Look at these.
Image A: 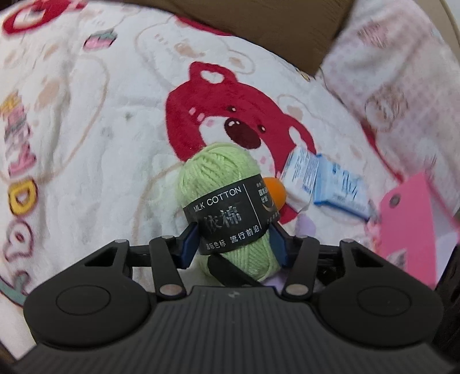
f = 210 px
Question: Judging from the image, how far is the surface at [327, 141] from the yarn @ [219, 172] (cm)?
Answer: about 27.9 centimetres

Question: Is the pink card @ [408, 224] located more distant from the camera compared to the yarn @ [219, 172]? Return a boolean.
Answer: true

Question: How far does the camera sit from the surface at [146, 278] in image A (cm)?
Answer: about 13.8 centimetres

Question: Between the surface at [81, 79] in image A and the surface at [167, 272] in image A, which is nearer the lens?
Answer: the surface at [167, 272] in image A

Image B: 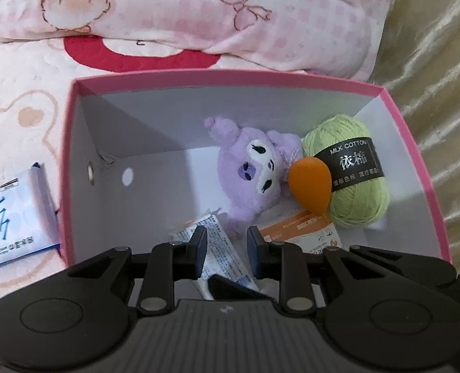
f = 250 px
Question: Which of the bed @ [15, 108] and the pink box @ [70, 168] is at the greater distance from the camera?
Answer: the bed

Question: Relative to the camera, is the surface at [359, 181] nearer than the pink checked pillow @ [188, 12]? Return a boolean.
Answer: true

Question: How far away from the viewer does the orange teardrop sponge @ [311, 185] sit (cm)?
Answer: about 20.7 centimetres

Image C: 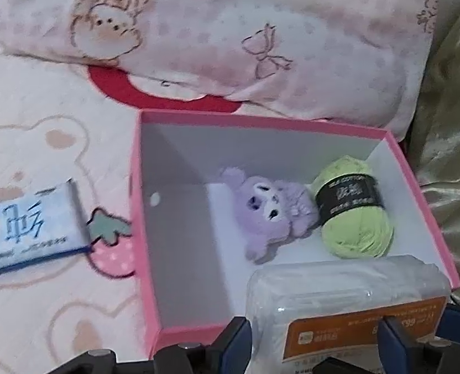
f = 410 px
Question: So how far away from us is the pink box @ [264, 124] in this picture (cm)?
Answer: about 41.0 centimetres

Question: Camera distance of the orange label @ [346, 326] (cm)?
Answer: about 13.4 centimetres

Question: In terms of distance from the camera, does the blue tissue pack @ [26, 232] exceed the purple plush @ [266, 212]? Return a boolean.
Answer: false

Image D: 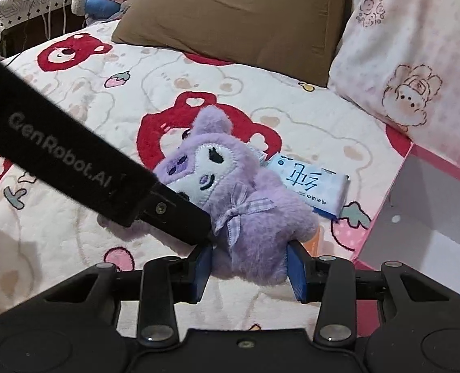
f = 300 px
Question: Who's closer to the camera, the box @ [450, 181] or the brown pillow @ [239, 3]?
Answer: the box

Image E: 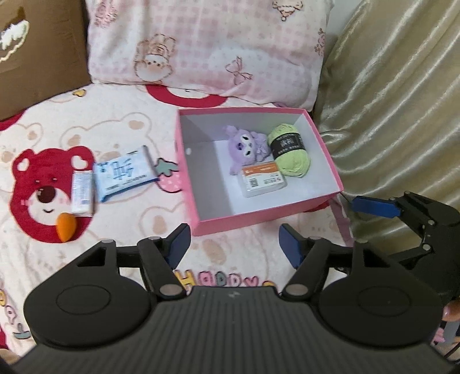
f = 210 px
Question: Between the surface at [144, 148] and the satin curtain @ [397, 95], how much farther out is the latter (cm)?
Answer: about 10.1 centimetres

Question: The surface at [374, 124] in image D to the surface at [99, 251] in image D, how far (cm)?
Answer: about 50.4 centimetres

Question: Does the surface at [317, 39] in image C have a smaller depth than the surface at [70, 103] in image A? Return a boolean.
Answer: false

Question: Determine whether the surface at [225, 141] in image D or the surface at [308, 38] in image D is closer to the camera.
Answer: the surface at [225, 141] in image D

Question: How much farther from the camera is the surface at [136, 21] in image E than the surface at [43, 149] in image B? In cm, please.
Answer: 15.8 centimetres

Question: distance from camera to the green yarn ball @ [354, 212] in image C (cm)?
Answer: about 41.3 centimetres

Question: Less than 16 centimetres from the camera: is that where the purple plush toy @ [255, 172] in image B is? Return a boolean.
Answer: false

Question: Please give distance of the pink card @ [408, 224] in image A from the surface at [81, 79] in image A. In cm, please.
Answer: about 52.2 centimetres

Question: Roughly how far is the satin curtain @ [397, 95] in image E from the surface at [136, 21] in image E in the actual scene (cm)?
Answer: about 77.4 centimetres

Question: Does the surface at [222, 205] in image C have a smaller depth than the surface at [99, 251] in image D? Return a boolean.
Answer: false

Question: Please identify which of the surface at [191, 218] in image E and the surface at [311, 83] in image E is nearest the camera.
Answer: the surface at [191, 218] in image E

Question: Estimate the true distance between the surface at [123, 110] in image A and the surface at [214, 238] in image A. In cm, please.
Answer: about 17.6 centimetres

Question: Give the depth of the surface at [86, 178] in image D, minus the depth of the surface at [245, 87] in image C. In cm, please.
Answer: -47.5 centimetres

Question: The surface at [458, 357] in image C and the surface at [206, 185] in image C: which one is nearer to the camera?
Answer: the surface at [458, 357] in image C

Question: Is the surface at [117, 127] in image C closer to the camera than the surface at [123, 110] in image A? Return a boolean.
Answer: false

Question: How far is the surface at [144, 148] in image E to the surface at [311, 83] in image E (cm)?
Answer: about 47.9 centimetres

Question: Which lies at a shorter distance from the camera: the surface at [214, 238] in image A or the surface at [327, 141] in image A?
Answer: the surface at [214, 238] in image A

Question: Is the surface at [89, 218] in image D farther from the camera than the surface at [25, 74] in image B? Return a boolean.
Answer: true

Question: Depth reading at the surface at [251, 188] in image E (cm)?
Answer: about 41.1 centimetres

